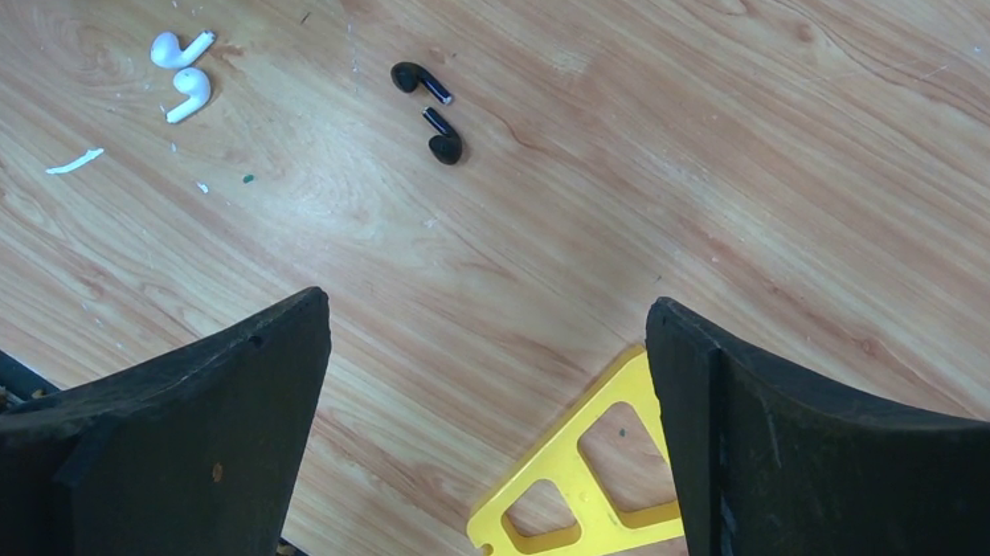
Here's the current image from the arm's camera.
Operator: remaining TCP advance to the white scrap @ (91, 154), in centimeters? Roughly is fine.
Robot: 14
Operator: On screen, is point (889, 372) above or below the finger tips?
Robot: below
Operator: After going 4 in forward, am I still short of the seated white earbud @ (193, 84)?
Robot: yes
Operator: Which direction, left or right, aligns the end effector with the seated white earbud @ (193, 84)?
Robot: left
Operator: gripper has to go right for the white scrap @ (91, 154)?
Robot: no
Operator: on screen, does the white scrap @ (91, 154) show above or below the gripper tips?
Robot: above
